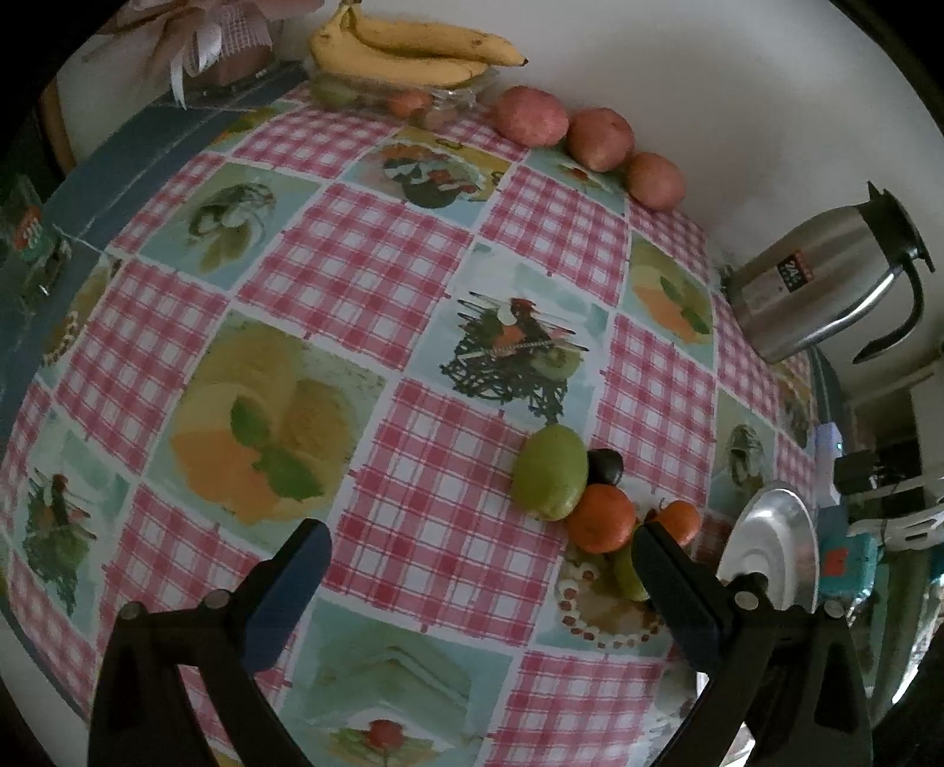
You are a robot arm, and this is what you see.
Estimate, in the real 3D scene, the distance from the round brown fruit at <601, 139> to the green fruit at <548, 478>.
0.351 m
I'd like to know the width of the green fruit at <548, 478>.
0.038 m
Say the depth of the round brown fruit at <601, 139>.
0.283 m
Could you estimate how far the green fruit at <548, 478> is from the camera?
0.175 m
